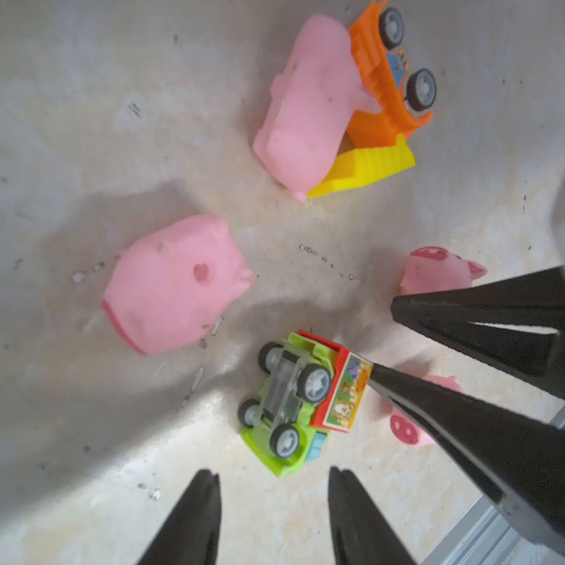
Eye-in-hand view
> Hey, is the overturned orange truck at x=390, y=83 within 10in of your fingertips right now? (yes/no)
Yes.
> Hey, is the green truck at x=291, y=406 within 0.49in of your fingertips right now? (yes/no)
No.
